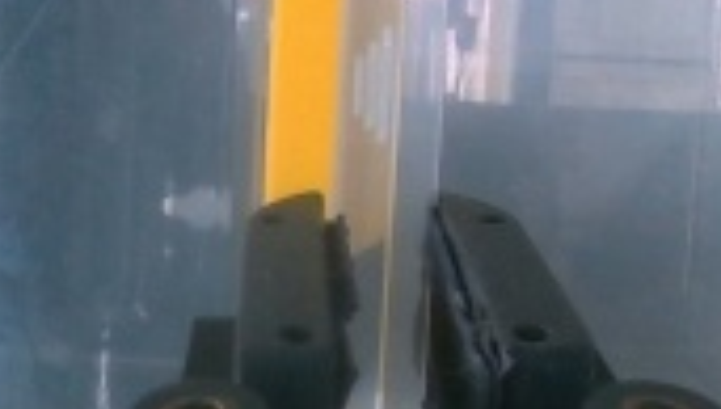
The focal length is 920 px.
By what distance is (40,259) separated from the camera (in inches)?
5.44

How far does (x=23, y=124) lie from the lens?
0.14 metres

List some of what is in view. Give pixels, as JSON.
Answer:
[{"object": "drawer", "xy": [385, 343]}]

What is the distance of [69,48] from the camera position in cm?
14.1

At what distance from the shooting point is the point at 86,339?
13.0cm

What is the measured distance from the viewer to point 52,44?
143 millimetres

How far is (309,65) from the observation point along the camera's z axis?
0.355 ft
